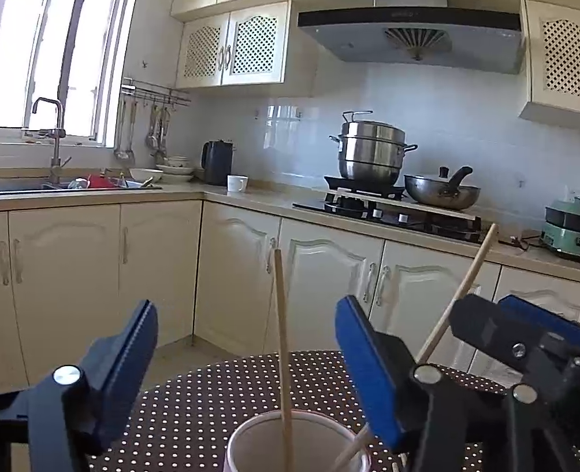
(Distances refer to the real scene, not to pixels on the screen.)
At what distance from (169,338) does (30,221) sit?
86.5 centimetres

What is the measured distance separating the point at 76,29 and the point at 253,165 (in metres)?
1.29

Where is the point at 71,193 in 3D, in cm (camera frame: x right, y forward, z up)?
(-70.5, 99.6, 13.2)

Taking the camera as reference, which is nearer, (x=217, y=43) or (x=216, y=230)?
(x=216, y=230)

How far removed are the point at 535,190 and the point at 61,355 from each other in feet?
6.67

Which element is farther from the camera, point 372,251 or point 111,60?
point 111,60

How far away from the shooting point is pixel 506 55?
43.76 inches

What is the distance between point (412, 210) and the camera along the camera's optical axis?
1255mm

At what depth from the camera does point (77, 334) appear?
42.10 inches

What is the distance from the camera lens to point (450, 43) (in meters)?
1.18

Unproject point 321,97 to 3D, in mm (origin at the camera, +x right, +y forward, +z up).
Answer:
(182, 1812, 737)

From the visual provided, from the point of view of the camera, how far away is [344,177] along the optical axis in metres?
1.44

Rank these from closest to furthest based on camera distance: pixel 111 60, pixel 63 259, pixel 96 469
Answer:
pixel 96 469 < pixel 63 259 < pixel 111 60

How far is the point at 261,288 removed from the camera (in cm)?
143.3

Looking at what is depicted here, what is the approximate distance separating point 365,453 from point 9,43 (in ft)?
6.08

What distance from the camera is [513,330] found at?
0.12 m

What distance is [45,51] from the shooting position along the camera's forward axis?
124.0 cm

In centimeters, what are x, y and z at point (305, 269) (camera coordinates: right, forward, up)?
(6.0, 132.2, -12.3)

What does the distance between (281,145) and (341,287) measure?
1.03 meters

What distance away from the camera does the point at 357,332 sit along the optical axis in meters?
0.10

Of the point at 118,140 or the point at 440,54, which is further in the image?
the point at 118,140

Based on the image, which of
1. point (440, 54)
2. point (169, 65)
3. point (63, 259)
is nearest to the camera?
point (63, 259)

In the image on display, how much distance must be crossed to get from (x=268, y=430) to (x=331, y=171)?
1.73m
